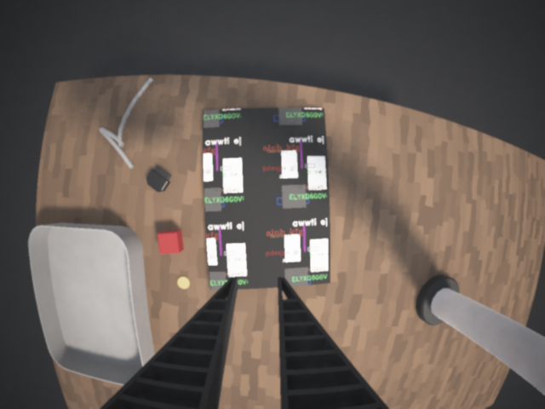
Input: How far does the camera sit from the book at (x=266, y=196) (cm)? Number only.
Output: 35.3
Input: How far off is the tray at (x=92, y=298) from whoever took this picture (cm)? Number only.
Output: 34.1
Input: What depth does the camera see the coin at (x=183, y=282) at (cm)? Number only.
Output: 35.4
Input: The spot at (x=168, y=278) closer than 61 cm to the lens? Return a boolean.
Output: True
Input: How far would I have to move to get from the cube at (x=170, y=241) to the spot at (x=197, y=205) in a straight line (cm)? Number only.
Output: 6.2
